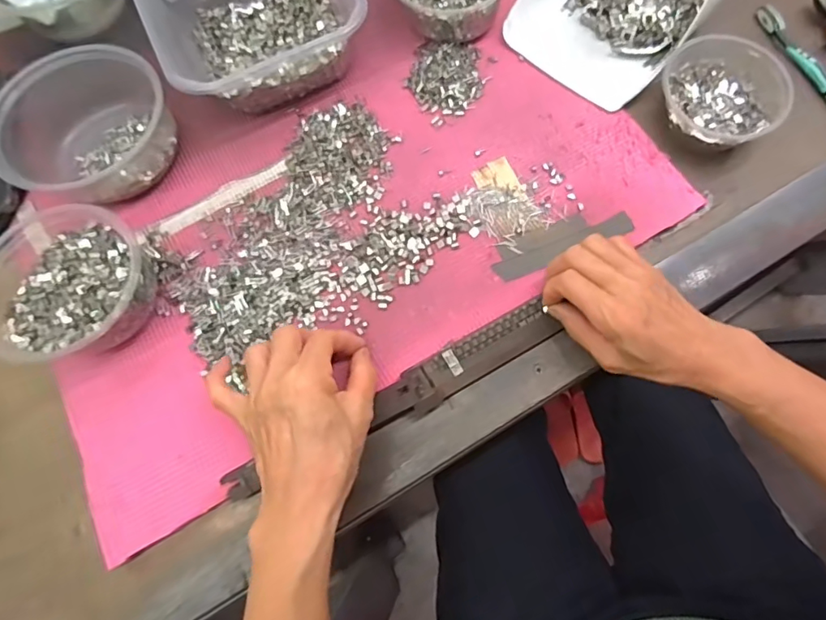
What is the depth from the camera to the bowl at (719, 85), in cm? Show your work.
Edges: (662, 90), (794, 90)
True size across the line of sight ≈ 11.7 cm
Size in pixels = 794 - 662 = 132 px
Focal length ≈ 510 px
Depth = focal length × true size / size in pixels = 510 × 11.7 / 132 = 45.2 cm
